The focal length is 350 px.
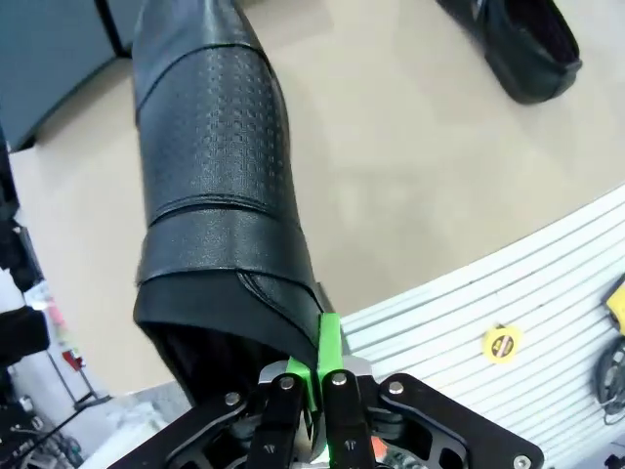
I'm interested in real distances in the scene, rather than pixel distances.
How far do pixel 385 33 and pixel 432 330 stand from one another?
0.419 meters

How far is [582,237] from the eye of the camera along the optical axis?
0.464m

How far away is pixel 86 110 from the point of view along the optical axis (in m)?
0.386

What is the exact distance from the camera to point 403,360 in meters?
0.527

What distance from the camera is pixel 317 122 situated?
359 mm

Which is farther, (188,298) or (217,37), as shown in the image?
(217,37)

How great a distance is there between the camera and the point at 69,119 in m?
0.390

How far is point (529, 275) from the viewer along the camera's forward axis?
1.593 feet

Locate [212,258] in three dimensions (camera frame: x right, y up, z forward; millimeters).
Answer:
(-32, -6, 108)

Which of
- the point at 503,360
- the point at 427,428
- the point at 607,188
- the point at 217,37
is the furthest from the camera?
the point at 503,360

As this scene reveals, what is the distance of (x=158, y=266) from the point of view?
111 millimetres

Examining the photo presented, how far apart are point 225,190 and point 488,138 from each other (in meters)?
0.325

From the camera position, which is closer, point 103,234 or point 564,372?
point 103,234

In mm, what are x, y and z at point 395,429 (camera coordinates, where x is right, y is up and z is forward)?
(25, -59, 98)

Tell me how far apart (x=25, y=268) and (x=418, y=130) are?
1742mm

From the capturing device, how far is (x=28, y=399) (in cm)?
166.9

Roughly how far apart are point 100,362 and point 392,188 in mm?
467

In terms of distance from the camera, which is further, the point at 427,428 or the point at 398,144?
the point at 398,144

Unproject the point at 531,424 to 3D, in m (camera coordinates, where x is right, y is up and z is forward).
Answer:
(0.412, -0.350, 0.520)

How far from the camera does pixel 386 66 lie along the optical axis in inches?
13.50

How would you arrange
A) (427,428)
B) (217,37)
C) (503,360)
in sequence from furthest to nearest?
(503,360)
(217,37)
(427,428)

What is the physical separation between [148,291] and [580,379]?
28.28 inches

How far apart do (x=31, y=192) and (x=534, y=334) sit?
83.0 cm
